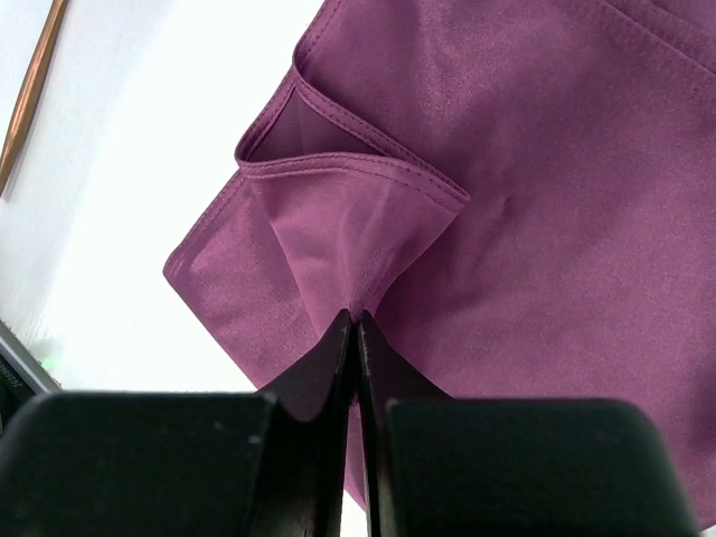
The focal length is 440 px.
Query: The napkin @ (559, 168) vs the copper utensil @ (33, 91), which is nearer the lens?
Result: The napkin.
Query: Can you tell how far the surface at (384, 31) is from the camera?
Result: Approximately 0.178 m.
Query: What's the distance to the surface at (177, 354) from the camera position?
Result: Approximately 0.245 m.
